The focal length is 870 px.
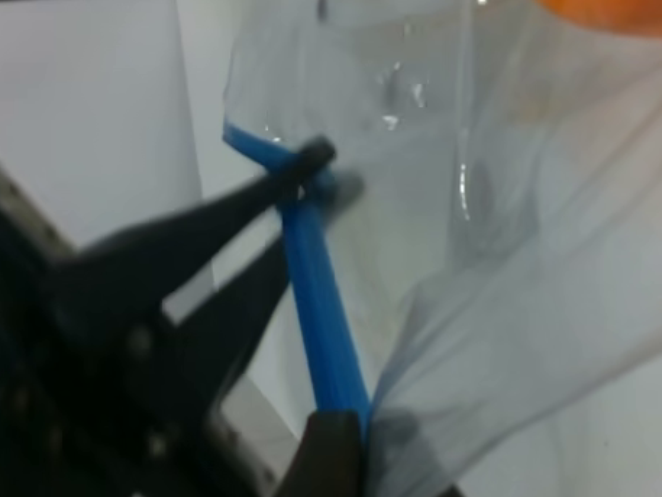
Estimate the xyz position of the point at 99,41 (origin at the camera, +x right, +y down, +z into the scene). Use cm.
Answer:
(-19.0, -17.0, 72.2)

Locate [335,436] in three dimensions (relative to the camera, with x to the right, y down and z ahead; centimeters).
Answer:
(0.1, 2.3, 10.6)

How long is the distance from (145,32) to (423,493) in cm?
69.0

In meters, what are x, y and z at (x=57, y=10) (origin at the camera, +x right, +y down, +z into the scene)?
(-0.219, -0.190, 0.705)

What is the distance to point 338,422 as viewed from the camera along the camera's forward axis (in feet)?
0.364

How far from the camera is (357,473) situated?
0.322 ft

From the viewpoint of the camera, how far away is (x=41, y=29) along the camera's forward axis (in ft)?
2.316

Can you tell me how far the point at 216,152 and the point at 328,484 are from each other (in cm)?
60.9

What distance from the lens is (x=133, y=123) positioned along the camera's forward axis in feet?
2.470

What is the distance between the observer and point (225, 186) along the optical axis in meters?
0.684

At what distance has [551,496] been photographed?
285 millimetres

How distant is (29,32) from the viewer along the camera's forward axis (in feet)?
2.308

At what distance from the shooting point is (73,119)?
73.6cm

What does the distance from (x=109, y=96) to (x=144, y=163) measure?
0.065 metres

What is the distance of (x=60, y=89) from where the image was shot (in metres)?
0.724
